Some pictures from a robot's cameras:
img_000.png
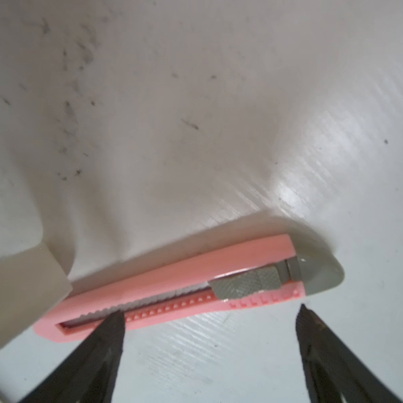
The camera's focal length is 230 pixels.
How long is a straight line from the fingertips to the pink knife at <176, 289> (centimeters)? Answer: 2.3
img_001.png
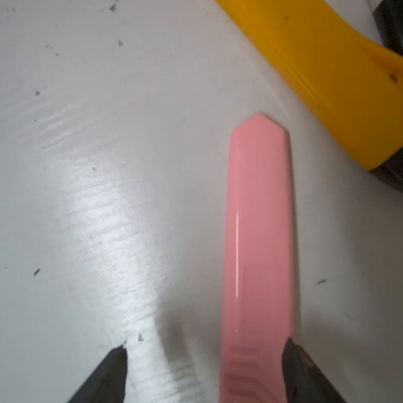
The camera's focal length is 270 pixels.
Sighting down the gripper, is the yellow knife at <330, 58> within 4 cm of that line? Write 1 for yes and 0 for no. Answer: 0
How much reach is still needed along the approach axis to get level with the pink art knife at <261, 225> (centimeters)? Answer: 3.4
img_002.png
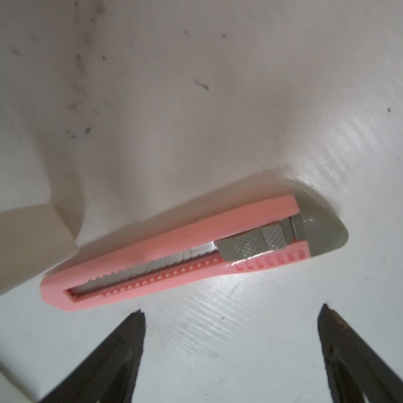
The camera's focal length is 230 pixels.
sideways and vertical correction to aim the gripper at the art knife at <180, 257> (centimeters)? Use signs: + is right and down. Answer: -2.5, -1.1
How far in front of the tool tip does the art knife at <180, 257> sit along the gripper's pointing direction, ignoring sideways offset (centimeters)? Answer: 2.7
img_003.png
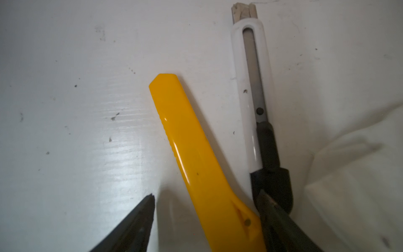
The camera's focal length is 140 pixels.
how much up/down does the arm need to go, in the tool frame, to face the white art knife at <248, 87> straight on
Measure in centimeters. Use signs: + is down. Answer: -6.2
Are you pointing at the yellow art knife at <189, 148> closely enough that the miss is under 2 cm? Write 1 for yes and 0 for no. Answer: 0
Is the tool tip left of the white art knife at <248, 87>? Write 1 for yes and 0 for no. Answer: 1
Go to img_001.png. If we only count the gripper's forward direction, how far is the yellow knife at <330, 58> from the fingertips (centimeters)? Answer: 5.0
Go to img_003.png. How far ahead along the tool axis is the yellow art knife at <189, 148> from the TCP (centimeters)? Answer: 1.7
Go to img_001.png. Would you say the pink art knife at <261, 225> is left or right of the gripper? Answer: right
